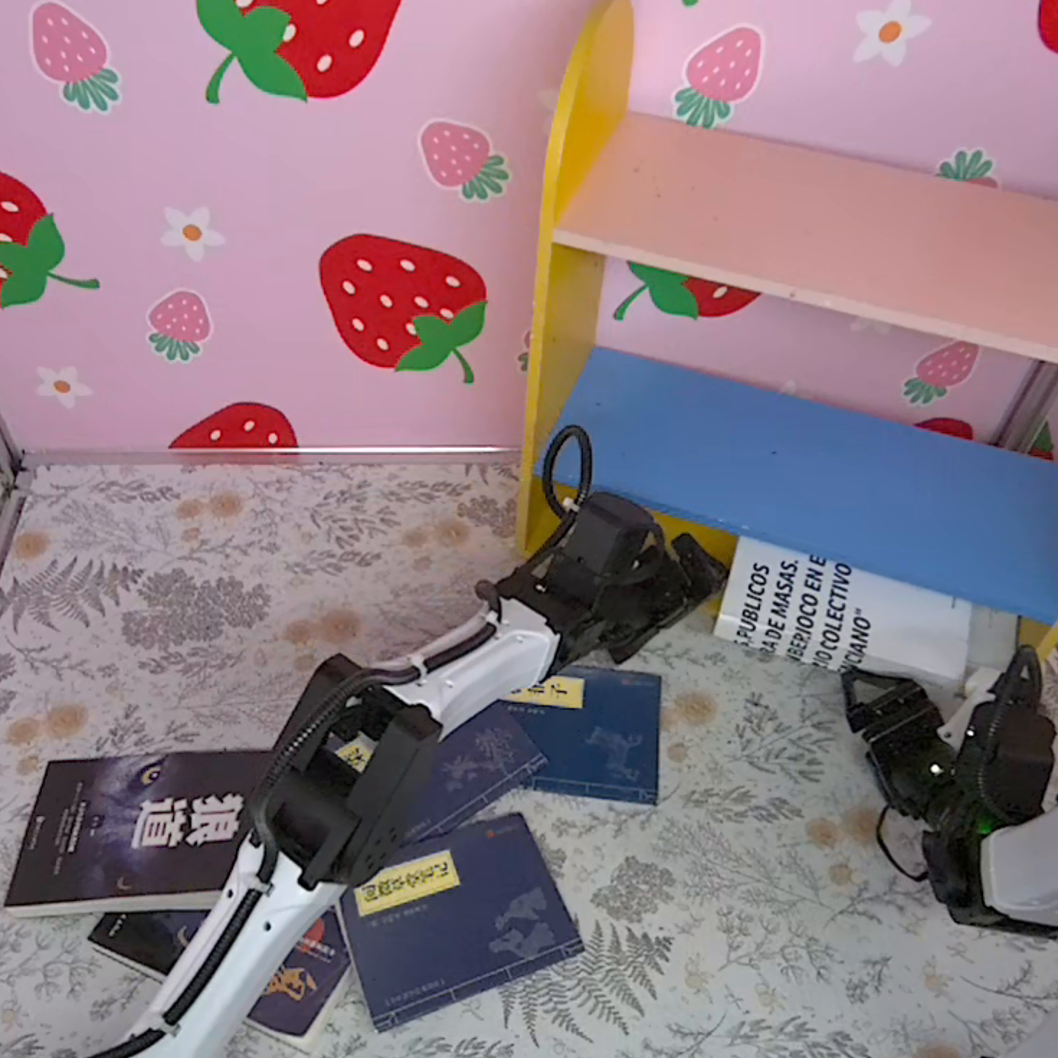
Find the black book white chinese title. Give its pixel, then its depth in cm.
(107, 835), 91.6 cm
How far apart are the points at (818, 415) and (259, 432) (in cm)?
66.7
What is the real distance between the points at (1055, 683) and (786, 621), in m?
0.30
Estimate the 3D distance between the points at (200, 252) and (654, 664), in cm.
62.5
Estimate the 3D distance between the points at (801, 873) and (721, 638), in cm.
22.3
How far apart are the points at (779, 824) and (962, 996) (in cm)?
19.1
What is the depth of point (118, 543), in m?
1.17
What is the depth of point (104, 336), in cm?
115.0
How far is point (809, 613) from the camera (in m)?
0.99
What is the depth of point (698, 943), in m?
0.88
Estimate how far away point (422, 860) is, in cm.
90.0
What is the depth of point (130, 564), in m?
1.14
